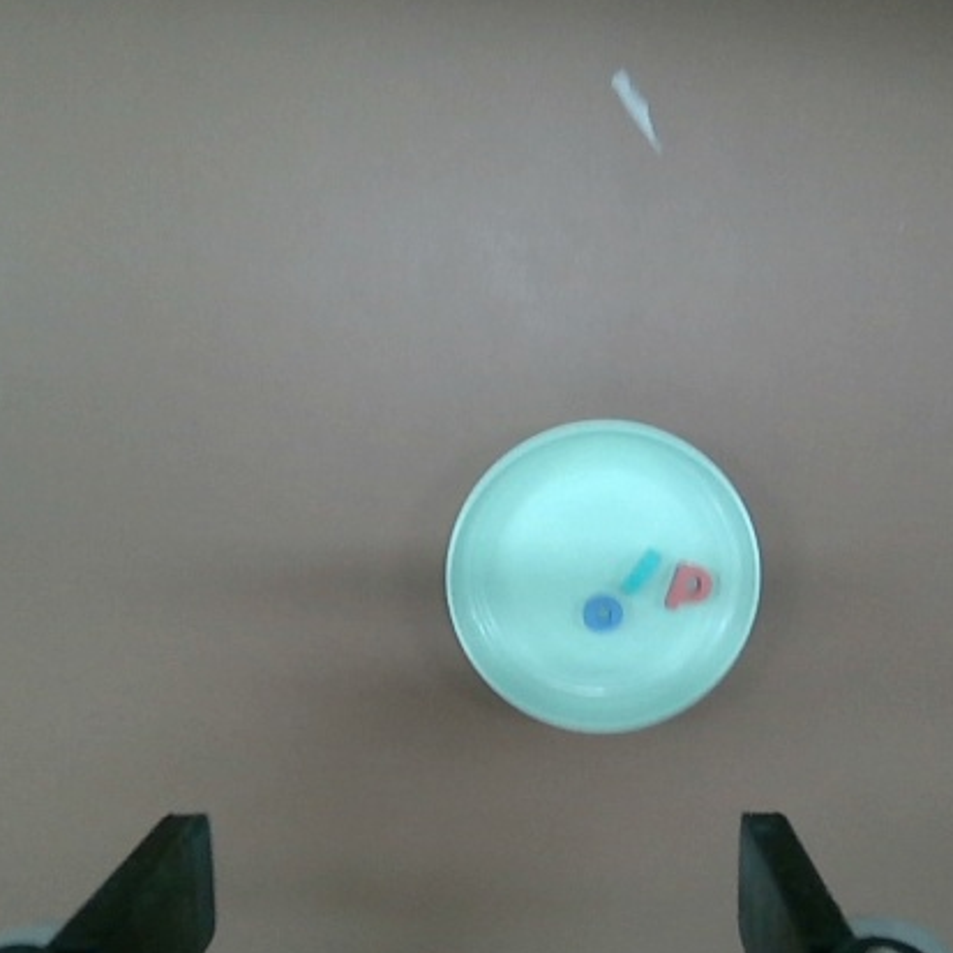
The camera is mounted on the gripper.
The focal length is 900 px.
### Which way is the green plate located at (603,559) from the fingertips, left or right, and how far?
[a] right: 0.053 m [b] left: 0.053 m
a

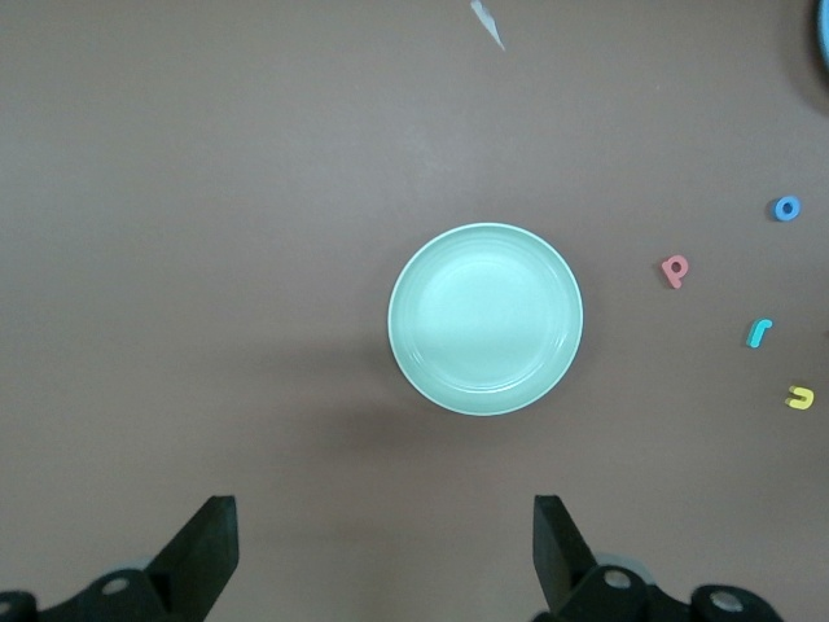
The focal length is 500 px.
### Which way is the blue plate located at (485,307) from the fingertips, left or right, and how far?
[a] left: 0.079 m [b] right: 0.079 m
b

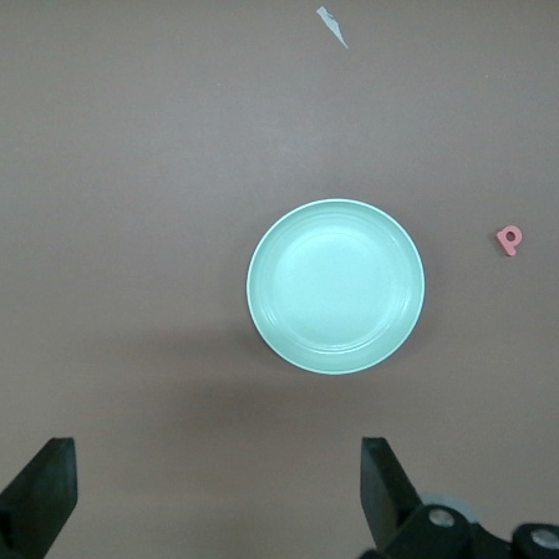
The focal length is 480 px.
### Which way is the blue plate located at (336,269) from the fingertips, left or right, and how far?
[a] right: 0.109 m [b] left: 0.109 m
a

